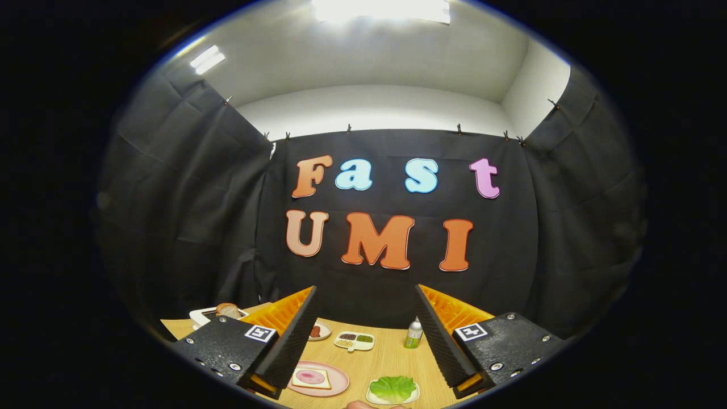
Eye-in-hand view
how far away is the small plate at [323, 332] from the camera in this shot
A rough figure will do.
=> 65 centimeters.
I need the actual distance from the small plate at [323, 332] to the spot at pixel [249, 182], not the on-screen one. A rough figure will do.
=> Best guess: 130 centimeters.
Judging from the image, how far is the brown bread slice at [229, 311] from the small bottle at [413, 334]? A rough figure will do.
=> It comes to 64 centimeters.
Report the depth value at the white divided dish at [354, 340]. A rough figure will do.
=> Estimated at 60 centimeters.
